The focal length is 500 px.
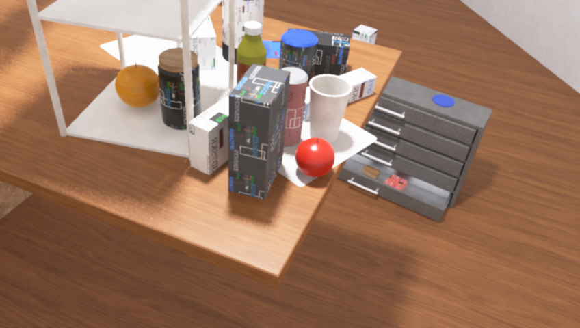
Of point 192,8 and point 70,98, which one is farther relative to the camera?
point 70,98

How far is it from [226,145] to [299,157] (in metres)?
0.122

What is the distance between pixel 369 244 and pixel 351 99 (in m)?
1.070

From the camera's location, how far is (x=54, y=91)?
2.666 ft

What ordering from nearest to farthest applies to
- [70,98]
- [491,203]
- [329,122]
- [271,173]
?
1. [271,173]
2. [329,122]
3. [70,98]
4. [491,203]

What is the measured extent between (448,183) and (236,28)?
134.8 centimetres

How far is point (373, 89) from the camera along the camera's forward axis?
1.058 meters

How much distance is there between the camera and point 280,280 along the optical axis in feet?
2.278

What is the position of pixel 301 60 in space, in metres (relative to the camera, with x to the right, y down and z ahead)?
(0.023, -0.203, 0.990)

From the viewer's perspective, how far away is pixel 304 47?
973mm

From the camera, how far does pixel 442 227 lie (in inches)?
82.02

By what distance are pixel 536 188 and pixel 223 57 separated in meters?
1.801

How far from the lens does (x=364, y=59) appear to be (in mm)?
1184

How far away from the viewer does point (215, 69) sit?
108.7 centimetres

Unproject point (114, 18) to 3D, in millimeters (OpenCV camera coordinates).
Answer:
(-261, -218, 752)

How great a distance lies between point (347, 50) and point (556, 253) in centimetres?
148.0

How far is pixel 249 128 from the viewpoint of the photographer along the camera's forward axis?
0.707m

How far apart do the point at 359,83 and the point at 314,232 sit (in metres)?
1.084

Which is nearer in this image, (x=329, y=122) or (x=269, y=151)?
(x=269, y=151)

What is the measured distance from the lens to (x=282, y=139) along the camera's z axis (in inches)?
32.05

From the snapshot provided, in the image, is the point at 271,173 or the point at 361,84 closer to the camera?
the point at 271,173

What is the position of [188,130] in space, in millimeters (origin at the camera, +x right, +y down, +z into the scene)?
(-163, -53, 808)

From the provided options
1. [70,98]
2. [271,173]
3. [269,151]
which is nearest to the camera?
[269,151]
